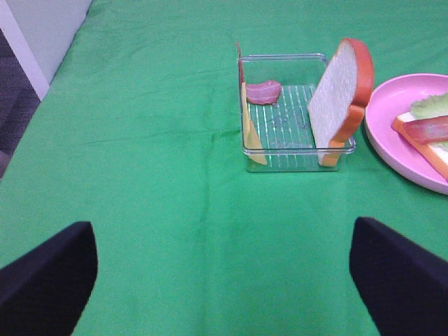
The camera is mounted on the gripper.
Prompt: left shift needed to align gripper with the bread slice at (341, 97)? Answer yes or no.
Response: No.

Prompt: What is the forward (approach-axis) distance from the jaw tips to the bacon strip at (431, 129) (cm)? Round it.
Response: 32

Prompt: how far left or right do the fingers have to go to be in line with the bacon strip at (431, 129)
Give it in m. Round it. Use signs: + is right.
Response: +0.27

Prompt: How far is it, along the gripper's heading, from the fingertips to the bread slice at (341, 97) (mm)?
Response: 290

